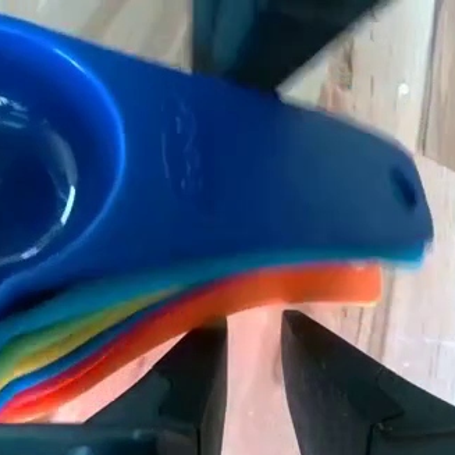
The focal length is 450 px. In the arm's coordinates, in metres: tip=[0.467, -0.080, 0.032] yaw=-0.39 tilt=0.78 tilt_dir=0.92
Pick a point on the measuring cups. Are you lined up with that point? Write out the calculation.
Measuring cups: at (48, 238)
Spot straight below the gripper: (218, 360)
Offset right in the picture ~ -0.047 m
Offset up in the picture ~ 0.010 m
Picture right, in the arm's axes = (cos(yaw), sin(yaw)) = (cos(-0.39), sin(-0.39)) = (0.925, -0.380)
Picture up, in the arm's axes = (-sin(yaw), cos(yaw)) = (0.380, 0.925)
Move = offset right * picture right + offset up * picture up = -0.047 * (0.925, -0.380) + 0.010 * (0.380, 0.925) = (-0.040, 0.027) m
New position = tip + move = (0.467, -0.080) + (-0.040, 0.027) = (0.427, -0.053) m
Length of the move = sqrt((-0.040)**2 + 0.027**2) = 0.048 m
Lined up (within 0.02 m)? 0.048 >= 0.02, so no
